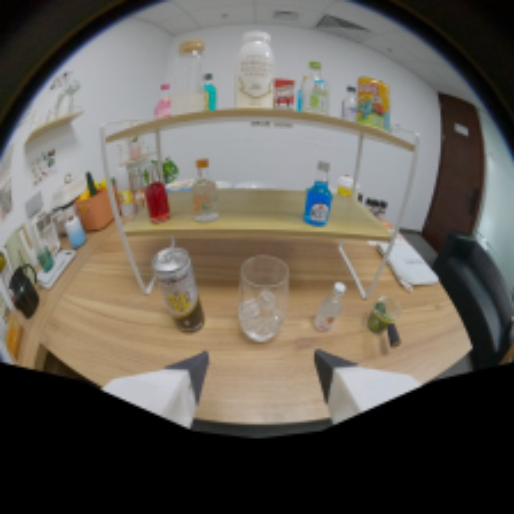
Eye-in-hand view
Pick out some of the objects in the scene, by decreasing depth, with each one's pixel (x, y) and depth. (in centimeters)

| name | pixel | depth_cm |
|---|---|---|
| white bottle | [127, 205] | 68.2 |
| two-tier wooden shelf | [244, 214] | 33.0 |
| small green glass cup | [384, 310] | 30.4 |
| clear drinking glass | [265, 281] | 30.3 |
| white bottle | [329, 310] | 29.7 |
| blue liquid bottle | [317, 200] | 27.8 |
| red liquid bottle | [154, 193] | 27.6 |
| small clear bottle | [205, 193] | 27.5 |
| white bottle | [349, 106] | 25.5 |
| silver beverage can | [173, 269] | 23.6 |

